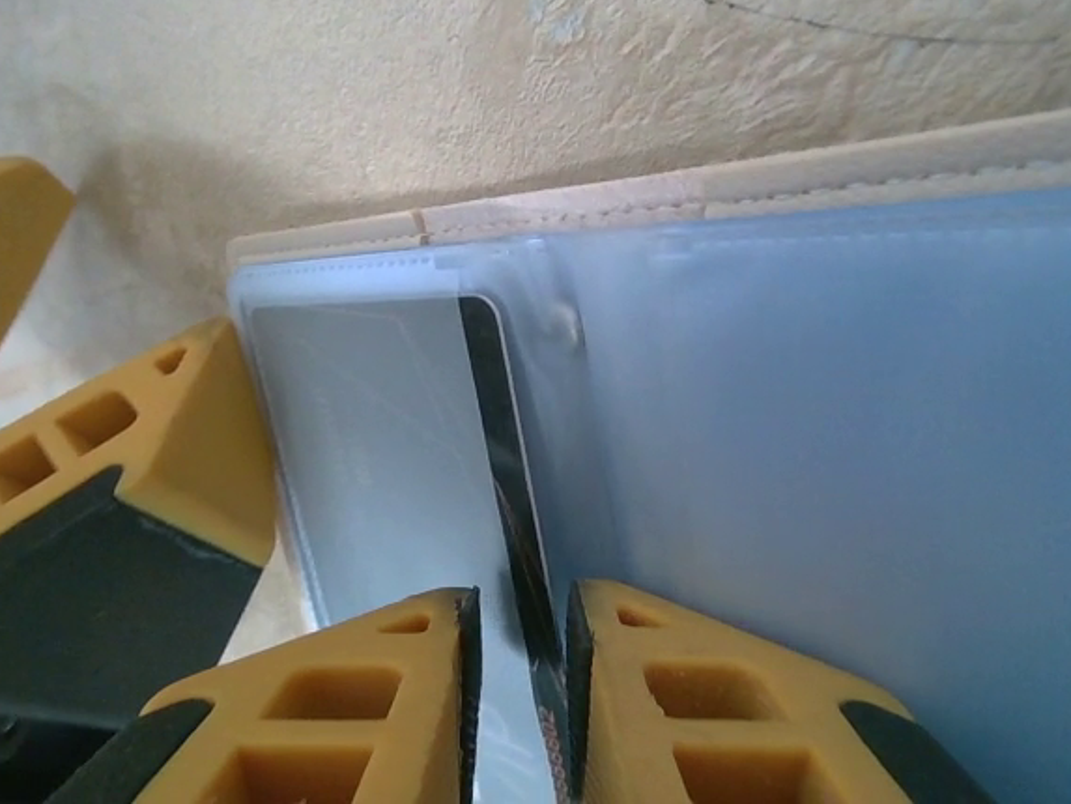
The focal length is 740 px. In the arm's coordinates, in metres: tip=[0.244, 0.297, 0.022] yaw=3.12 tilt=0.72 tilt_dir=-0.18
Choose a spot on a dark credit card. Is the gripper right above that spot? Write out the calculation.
Dark credit card: pixel (511, 522)
Going straight down, the gripper lands at: (561, 588)
Error right in the picture: about -0.009 m
Error up in the picture: about 0.007 m
Picture right, in the arm's axes = (cos(yaw), sin(yaw)) = (cos(3.12), sin(3.12)) = (-1.000, 0.022)
Picture up, in the arm's axes = (-sin(yaw), cos(yaw)) = (-0.022, -1.000)
Move = error right * picture right + error up * picture up = -0.009 * (-1.000, 0.022) + 0.007 * (-0.022, -1.000) = (0.009, -0.007) m
Goal = tip + move = (0.244, 0.297) + (0.009, -0.007) = (0.253, 0.290) m
Length of the move = sqrt(0.009^2 + (-0.007)^2) = 0.011 m
Lined up (within 0.02 m)? 0.011 < 0.02, so yes
